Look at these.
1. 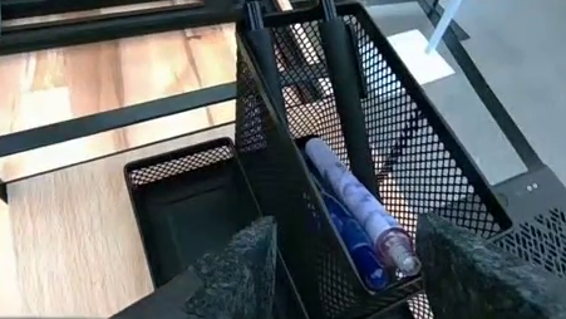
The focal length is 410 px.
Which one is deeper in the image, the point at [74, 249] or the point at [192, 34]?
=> The point at [192, 34].
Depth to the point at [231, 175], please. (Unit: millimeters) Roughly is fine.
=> Around 223 millimeters.
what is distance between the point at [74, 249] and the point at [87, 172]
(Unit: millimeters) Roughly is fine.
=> Around 73 millimeters.
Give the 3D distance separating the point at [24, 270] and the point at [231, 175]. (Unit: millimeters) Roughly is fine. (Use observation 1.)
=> Around 226 millimeters.
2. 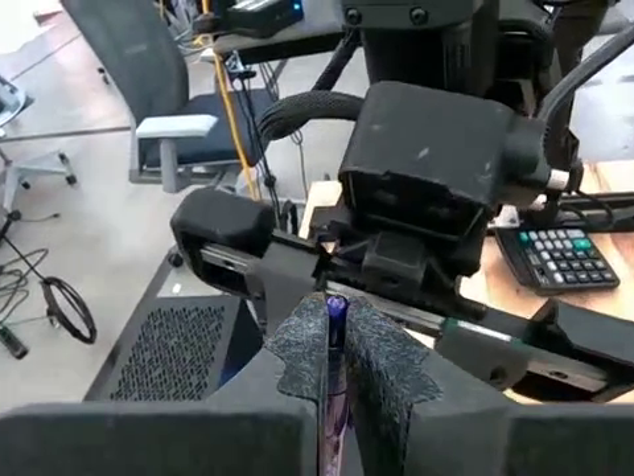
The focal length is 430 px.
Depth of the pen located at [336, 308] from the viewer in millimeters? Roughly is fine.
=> Around 98 millimeters.
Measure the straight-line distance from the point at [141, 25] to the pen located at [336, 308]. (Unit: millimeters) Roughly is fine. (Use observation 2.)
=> Around 1601 millimeters.
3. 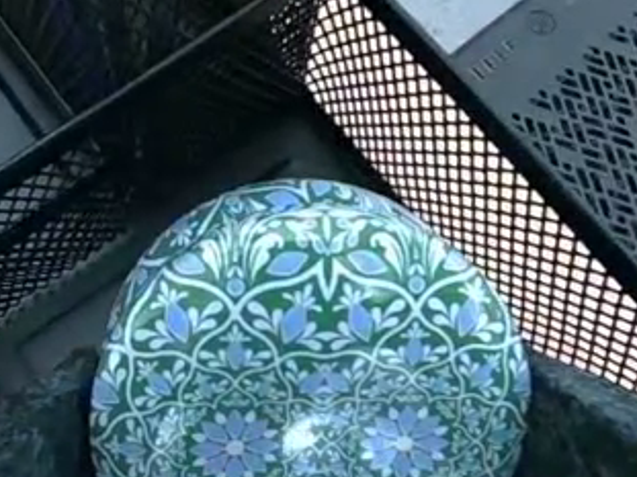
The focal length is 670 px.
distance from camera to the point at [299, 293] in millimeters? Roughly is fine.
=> Around 85 millimeters.
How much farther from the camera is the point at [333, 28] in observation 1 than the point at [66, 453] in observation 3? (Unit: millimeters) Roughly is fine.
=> 73 millimeters.
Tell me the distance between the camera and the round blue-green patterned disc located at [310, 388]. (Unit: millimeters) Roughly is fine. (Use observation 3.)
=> Around 89 millimeters.
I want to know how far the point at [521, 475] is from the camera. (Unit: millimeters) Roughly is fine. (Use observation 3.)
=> Around 99 millimeters.
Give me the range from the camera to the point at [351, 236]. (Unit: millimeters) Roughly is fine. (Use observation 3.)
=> Around 85 millimeters.
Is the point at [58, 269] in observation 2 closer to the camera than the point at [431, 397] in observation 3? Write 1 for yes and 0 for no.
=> 0
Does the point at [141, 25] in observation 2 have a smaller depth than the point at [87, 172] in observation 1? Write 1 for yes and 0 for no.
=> 0
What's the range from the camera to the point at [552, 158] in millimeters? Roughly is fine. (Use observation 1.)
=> Around 1329 millimeters.
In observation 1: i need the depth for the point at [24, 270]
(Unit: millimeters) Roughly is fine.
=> Around 334 millimeters.
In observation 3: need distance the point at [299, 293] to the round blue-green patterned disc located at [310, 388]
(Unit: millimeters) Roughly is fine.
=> Around 13 millimeters.
